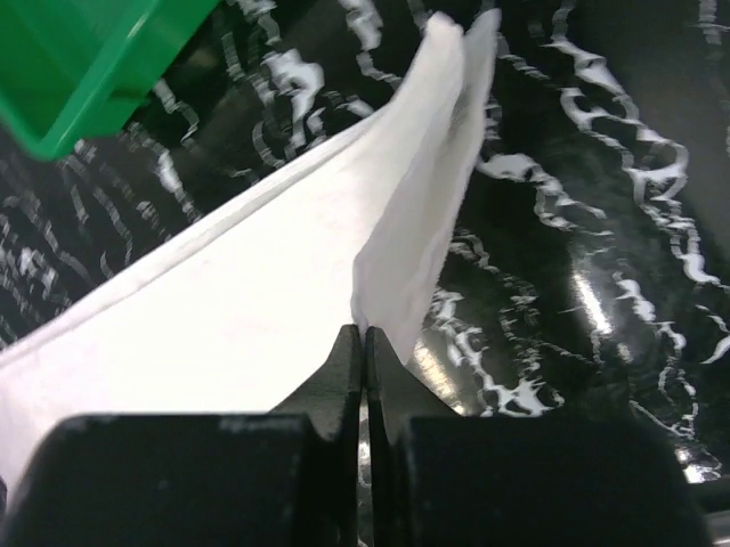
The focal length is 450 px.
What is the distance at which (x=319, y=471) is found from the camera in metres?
0.047

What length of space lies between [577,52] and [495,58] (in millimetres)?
41

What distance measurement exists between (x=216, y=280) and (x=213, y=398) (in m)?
0.110

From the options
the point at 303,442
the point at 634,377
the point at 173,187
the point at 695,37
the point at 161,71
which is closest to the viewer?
the point at 303,442

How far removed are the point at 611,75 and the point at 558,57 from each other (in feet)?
0.094

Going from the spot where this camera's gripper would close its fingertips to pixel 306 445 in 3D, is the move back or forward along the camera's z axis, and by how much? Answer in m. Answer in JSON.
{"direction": "back", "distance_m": 0.110}

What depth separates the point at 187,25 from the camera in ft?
0.895

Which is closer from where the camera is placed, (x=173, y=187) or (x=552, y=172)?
(x=552, y=172)

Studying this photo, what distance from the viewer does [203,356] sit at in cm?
36.9

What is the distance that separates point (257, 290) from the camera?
0.332 meters

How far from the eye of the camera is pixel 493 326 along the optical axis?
288 mm

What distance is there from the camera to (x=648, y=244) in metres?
0.246

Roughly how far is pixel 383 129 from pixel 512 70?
7.8 cm

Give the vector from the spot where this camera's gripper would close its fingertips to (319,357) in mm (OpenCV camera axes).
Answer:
(-35, 40, 185)

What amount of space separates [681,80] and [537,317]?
145mm

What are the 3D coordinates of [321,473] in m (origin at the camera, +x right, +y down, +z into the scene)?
(-0.005, 0.021, 0.048)

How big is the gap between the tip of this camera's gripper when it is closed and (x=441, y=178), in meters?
0.142

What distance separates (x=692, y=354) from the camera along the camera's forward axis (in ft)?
0.840

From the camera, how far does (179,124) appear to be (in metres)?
0.313

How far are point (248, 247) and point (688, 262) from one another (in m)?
0.274

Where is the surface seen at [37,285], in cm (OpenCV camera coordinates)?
(-31.0, 0.7, 41.2)

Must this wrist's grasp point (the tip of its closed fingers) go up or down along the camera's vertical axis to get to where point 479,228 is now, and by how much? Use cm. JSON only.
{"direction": "up", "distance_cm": 5.0}

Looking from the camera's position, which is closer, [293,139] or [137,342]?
[293,139]

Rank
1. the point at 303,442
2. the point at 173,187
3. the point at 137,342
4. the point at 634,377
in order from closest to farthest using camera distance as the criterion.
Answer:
the point at 303,442, the point at 634,377, the point at 173,187, the point at 137,342

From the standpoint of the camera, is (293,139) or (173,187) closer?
(293,139)

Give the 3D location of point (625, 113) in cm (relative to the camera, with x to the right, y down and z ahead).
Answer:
(13.3, -8.6, 23.0)

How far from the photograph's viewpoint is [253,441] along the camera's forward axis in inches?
1.32
